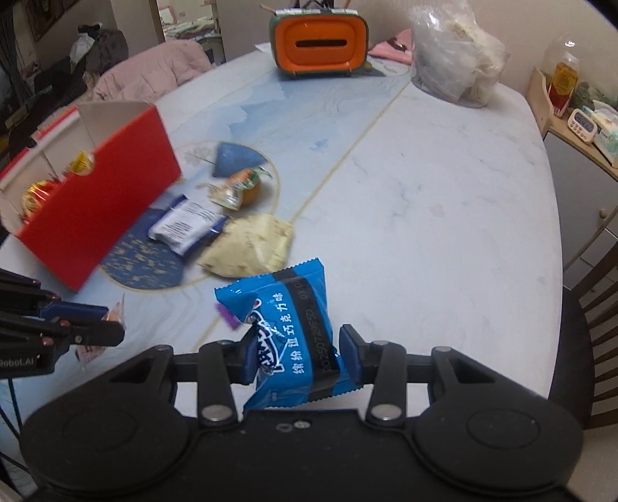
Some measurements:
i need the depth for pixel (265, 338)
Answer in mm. 122 mm
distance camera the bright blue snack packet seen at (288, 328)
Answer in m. 0.125 m
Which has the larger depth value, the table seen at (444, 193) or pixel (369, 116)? pixel (369, 116)
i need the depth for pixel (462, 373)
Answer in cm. 7.6 cm
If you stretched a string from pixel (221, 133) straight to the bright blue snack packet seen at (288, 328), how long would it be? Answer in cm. 36.9 cm
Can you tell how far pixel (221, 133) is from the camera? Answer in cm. 39.3 cm
